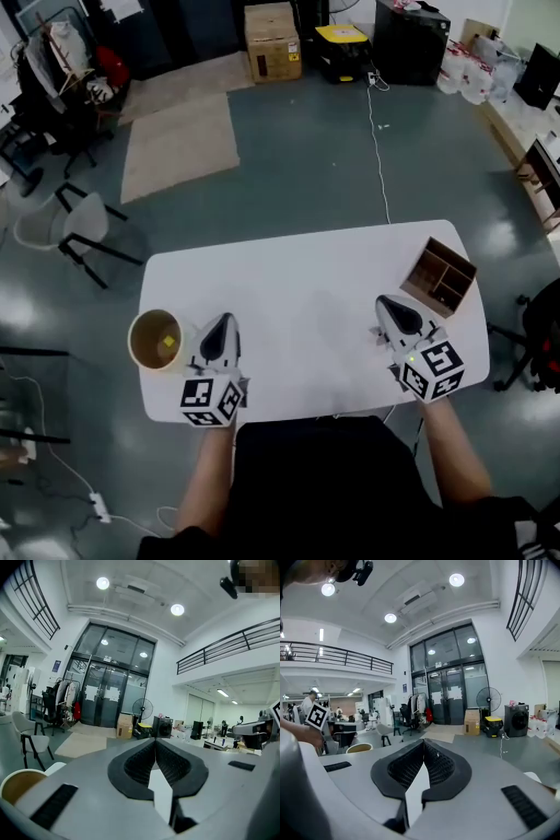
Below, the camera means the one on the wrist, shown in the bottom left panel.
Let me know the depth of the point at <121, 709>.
336.6 cm.
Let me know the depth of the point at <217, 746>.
129.8 cm.
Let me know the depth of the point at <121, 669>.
338.3 cm.
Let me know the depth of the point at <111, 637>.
325.3 cm.
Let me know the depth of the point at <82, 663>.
298.0 cm.
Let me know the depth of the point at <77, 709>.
254.6 cm.
